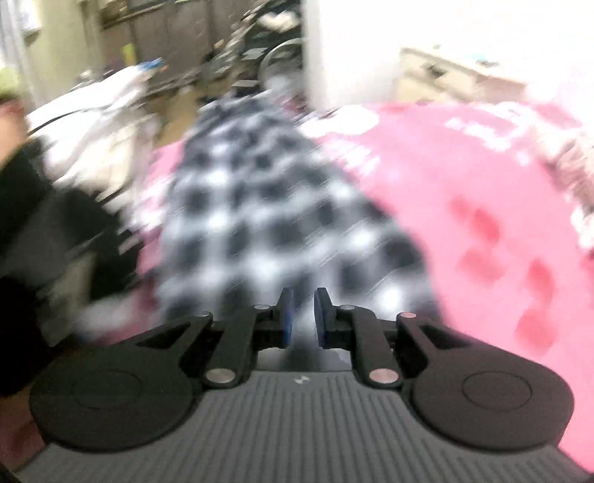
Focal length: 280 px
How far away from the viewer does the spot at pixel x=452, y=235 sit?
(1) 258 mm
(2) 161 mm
1
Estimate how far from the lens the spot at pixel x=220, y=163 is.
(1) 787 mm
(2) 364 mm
2
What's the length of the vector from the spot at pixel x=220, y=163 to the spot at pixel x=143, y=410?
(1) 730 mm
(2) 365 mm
2
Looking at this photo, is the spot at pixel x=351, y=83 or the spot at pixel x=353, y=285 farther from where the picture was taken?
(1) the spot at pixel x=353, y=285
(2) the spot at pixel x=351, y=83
2
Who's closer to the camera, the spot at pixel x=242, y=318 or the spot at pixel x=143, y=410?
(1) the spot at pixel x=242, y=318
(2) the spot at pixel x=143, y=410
2
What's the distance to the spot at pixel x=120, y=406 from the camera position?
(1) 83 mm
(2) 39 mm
2
